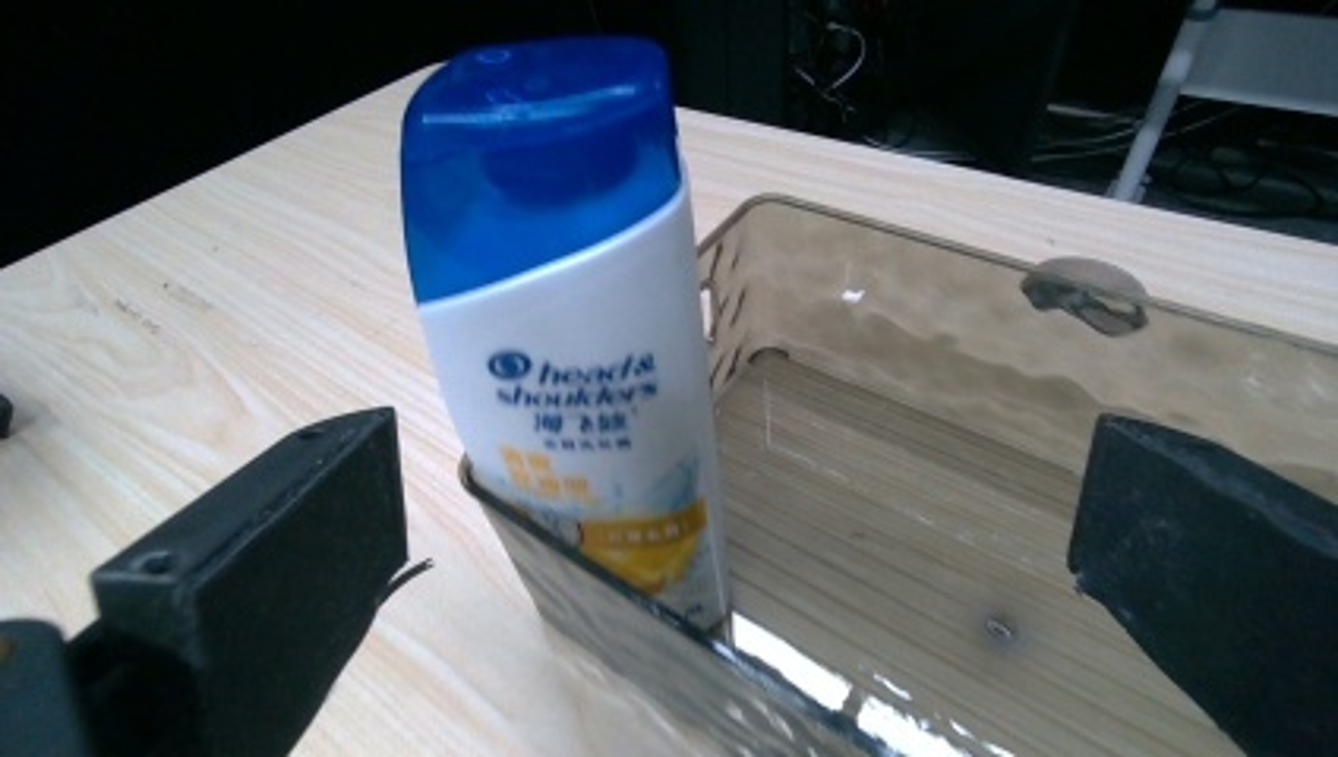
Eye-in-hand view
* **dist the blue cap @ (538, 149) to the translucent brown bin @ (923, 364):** 7.8 inches
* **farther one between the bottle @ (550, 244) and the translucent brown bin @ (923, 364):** the translucent brown bin
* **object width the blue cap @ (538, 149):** 1.8 inches
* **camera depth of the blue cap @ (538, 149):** 4.1 inches
